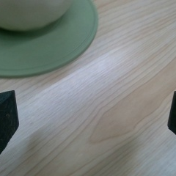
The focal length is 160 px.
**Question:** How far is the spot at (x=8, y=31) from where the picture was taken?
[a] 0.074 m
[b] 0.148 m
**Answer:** b

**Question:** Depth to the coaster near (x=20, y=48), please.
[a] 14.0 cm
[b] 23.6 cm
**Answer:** a

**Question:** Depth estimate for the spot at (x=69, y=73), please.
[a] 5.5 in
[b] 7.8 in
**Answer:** a

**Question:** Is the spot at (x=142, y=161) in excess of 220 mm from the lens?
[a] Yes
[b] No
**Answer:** b

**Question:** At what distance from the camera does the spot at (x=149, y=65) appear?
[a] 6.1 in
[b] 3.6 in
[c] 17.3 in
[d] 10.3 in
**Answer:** a

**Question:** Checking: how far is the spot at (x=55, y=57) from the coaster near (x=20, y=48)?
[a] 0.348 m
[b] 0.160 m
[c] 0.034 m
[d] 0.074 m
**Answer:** c

